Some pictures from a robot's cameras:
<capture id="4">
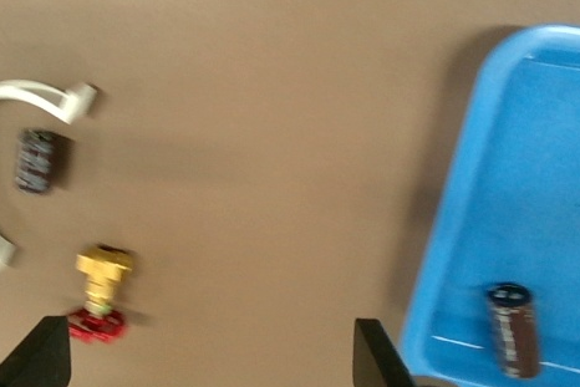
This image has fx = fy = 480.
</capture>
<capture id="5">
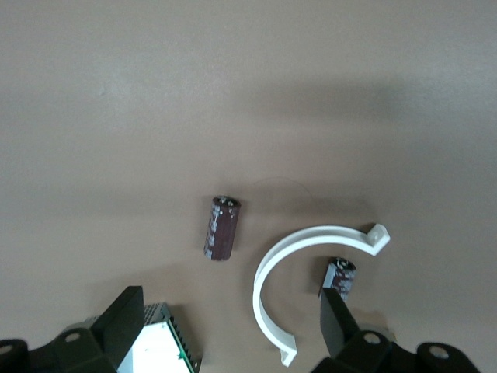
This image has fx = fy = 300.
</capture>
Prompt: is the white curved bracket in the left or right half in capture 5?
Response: right

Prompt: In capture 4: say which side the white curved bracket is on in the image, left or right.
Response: left

